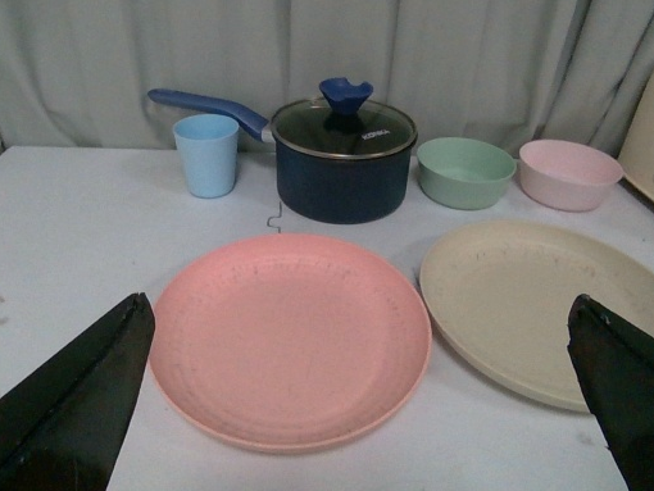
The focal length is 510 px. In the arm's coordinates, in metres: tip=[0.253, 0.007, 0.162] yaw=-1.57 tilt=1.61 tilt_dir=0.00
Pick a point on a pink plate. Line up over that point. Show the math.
Pink plate: at (294, 337)
Spot straight below the gripper: below the picture
Gap right in the picture: about -0.006 m
Gap up in the picture: about 0.244 m
Picture right, in the arm's axes = (cos(yaw), sin(yaw)) = (cos(-1.57), sin(-1.57)) = (0.001, -1.000)
Picture up, in the arm's axes = (-sin(yaw), cos(yaw)) = (1.000, 0.001)
Move = gap right * picture right + gap up * picture up = -0.006 * (0.001, -1.000) + 0.244 * (1.000, 0.001) = (0.244, 0.006) m
New position = tip + move = (0.253, 0.007) + (0.244, 0.006) = (0.497, 0.013) m
Length of the move = sqrt(0.244^2 + 0.006^2) = 0.244 m
Already lined up (within 0.02 m)? 0.244 >= 0.02, so no
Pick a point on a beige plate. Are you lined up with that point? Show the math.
Beige plate: at (502, 282)
Spot straight below the gripper: below the picture
Gap right in the picture: about 0.191 m
Gap up in the picture: about 0.309 m
Picture right, in the arm's axes = (cos(yaw), sin(yaw)) = (cos(-1.57), sin(-1.57)) = (0.001, -1.000)
Picture up, in the arm's axes = (-sin(yaw), cos(yaw)) = (1.000, 0.001)
Move = gap right * picture right + gap up * picture up = 0.191 * (0.001, -1.000) + 0.309 * (1.000, 0.001) = (0.309, -0.191) m
New position = tip + move = (0.253, 0.007) + (0.309, -0.191) = (0.562, -0.184) m
Length of the move = sqrt(0.309^2 + (-0.191)^2) = 0.363 m
Lined up (within 0.02 m)? 0.363 >= 0.02, so no
